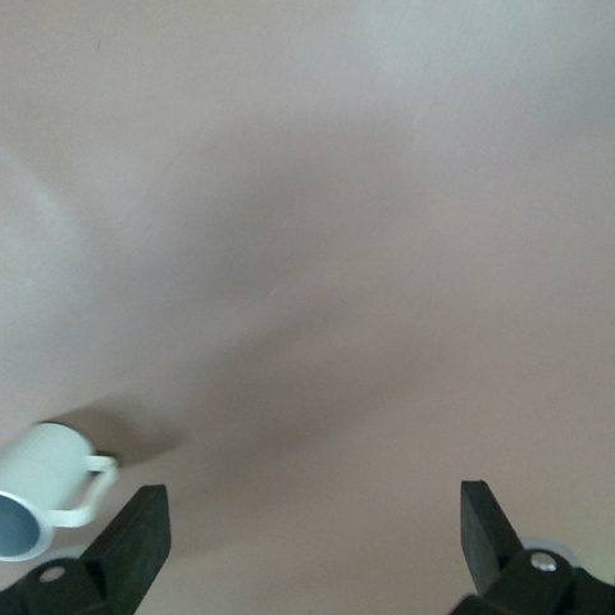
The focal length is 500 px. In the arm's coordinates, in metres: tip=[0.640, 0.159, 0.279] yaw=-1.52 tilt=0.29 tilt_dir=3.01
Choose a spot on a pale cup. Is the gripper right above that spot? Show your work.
Pale cup: at (21, 500)
Spot straight below the gripper: (352, 249)
Error right in the image ≈ -0.273 m
Error up in the image ≈ -0.186 m
Image right, in the arm's axes = (cos(yaw), sin(yaw)) = (cos(-1.52), sin(-1.52)) = (0.051, -0.999)
Image up, in the arm's axes = (-sin(yaw), cos(yaw)) = (0.999, 0.051)
Move = error right × image right + error up × image up = -0.273 × (0.051, -0.999) + (-0.186) × (0.999, 0.051) = (-0.200, 0.263) m
Goal = tip + move = (0.640, 0.159) + (-0.200, 0.263) = (0.440, 0.422) m
Length of the move = √((-0.200)² + 0.263²) = 0.330 m
Lined up (within 0.02 m)? 0.330 ≥ 0.02, so no
